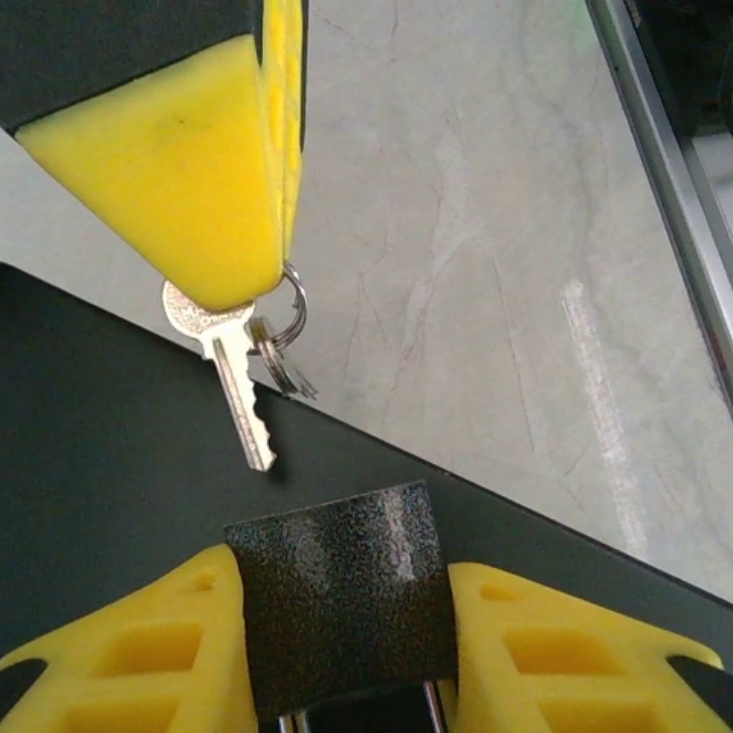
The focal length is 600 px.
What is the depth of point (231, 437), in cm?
11.3
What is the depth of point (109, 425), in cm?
11.4
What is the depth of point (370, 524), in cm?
8.6
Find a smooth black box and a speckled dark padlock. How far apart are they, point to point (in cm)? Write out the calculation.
Smooth black box: at (26, 490), depth ≈ 11.0 cm
Speckled dark padlock: at (336, 565), depth ≈ 8.5 cm
Gap in the image plane ≈ 5.8 cm
Depth gap = 11.0 − 8.5 = 2.5 cm
Straight-line distance = √(gap in the image plane² + depth gap²) = √(5.8² + 2.5²) = 6.3 cm
